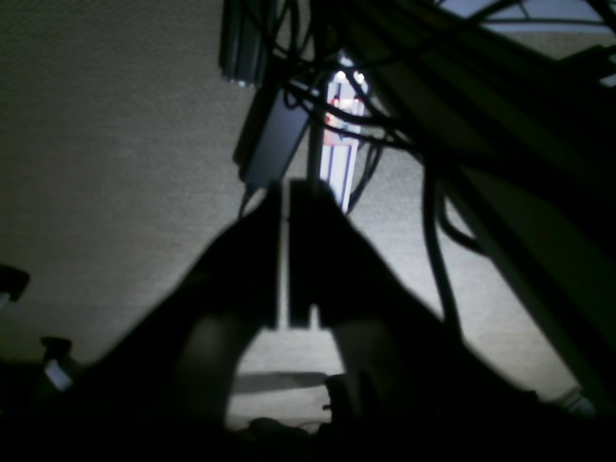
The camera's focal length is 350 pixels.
### I'd like the distance from the camera to the spot at (49, 187). Give it in centimetres. A rough figure will do.
~68 centimetres.

### Camera-to-spot at (40, 350) range? Give it in centimetres. A rough figure will do.
~102 centimetres.

### Guess how far the spot at (28, 90) is from the lens. Give it in centimetres. A rough figure will do.
~57 centimetres.

### Estimate depth: the spot at (136, 19). Give it in centimetres. A rough figure will do.
~52 centimetres.

### From the camera, how far is the spot at (204, 172)? Give it in centimetres. A rough figure will do.
~69 centimetres.

### Estimate how far from the lens the spot at (98, 106) is. Give it in centimetres. A rough figure will do.
~60 centimetres.

### What's the camera depth reading for the spot at (281, 422)? Give it in centimetres. A rough figure will do.
~141 centimetres.

